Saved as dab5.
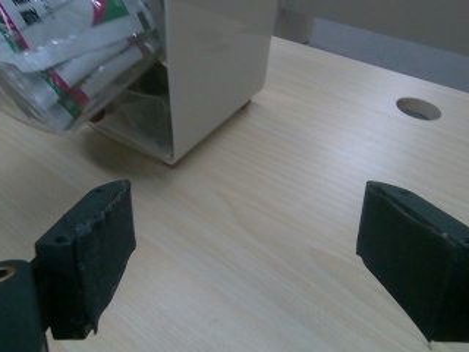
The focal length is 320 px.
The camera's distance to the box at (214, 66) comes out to 25 cm.
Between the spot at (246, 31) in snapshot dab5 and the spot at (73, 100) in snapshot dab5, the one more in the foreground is the spot at (73, 100) in snapshot dab5.
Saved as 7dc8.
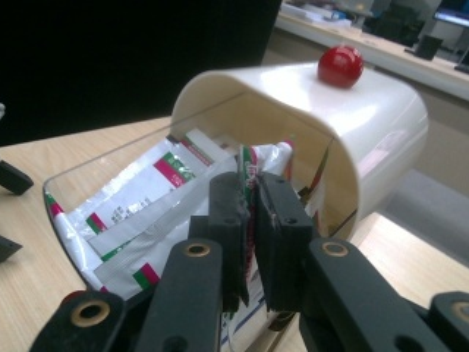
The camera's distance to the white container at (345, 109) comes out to 16 cm.
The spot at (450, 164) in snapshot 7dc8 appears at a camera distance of 134 cm.
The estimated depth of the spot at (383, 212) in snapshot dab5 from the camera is 9 cm.
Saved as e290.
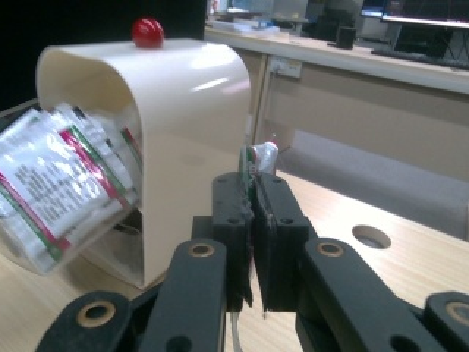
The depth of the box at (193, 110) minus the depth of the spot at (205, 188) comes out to -6 cm.
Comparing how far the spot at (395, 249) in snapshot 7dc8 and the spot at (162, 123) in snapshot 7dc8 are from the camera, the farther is the spot at (162, 123) in snapshot 7dc8.
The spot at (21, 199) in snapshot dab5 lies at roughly 24 cm from the camera.
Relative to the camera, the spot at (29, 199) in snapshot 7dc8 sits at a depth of 33 cm.
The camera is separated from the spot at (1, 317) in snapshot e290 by 26 cm.
